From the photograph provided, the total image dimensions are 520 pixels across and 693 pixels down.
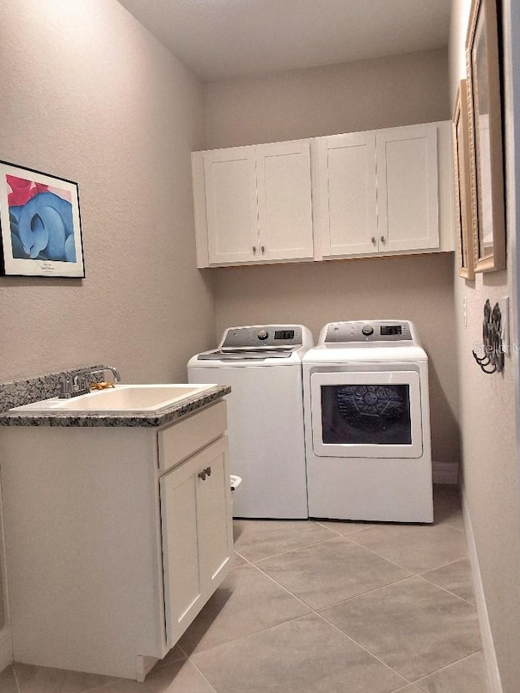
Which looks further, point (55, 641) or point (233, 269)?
point (233, 269)

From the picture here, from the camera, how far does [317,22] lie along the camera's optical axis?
344cm

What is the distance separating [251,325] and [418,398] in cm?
144

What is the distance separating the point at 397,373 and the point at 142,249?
1475 mm

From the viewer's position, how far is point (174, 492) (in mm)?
2078

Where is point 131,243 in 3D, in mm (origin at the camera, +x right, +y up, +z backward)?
(-642, 517, -3163)

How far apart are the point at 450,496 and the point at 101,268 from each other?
238 cm

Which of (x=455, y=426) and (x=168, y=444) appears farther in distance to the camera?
(x=455, y=426)

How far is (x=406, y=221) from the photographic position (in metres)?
3.66

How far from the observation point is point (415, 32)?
3.61 metres

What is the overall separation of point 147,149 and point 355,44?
4.70 ft

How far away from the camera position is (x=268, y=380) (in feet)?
11.4

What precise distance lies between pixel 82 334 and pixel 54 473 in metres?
0.77

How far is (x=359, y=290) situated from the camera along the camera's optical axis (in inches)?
161

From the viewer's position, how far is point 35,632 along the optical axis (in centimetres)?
213

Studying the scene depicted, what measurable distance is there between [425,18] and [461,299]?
5.46 feet

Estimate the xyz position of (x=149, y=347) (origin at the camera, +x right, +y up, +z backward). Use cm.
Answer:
(-59, 0, -333)

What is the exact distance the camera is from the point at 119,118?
3.07 meters

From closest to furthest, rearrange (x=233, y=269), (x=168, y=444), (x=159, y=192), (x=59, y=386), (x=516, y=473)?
(x=516, y=473) → (x=168, y=444) → (x=59, y=386) → (x=159, y=192) → (x=233, y=269)

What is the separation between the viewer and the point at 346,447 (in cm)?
338

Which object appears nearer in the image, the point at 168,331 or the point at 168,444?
the point at 168,444

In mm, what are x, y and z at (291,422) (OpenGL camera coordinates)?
(175, -415, -3451)

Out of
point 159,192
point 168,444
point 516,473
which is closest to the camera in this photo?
point 516,473
